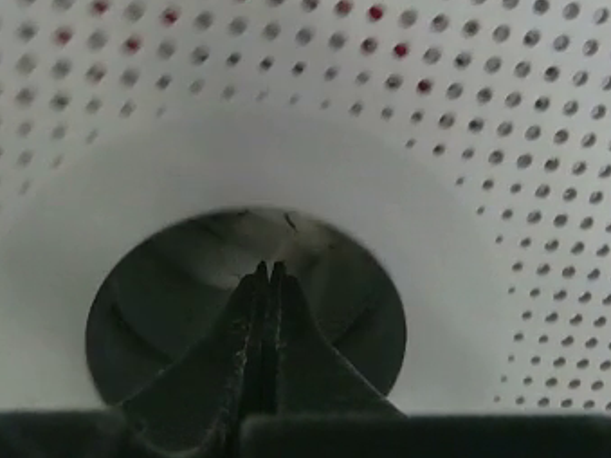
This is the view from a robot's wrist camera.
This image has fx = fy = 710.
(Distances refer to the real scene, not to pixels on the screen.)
distance pixel (44, 442) and pixel (31, 116)
Reply in plain English.
In the real scene, pixel (44, 442) and pixel (31, 116) are separated by 11.4 centimeters, point to point.

distance pixel (63, 224) and pixel (592, 302)
Reply in plain English.
In the real scene, pixel (63, 224) and pixel (592, 302) are separated by 12.1 centimeters, point to point.

distance pixel (581, 184) and pixel (420, 228)
Reply in plain English.
In the real scene, pixel (581, 184) and pixel (420, 228) are separated by 3.6 centimeters, point to point.

Pixel (31, 116) vs pixel (332, 370), which is nearer the lens? Reply in plain English.
Depth-wise, of pixel (31, 116) and pixel (332, 370), the nearer is pixel (332, 370).

Is pixel (581, 184) out past 20 centimeters from the camera?
nope

Which of pixel (44, 442) and pixel (63, 224) is the camera farther from? Reply in plain English.
Checking pixel (44, 442) against pixel (63, 224), the farther from the camera turns out to be pixel (63, 224).

So how far away from us is pixel (420, 228) in this picture? Reply in plain English.
From the viewpoint of this photo, pixel (420, 228) is 15.5 centimeters away.

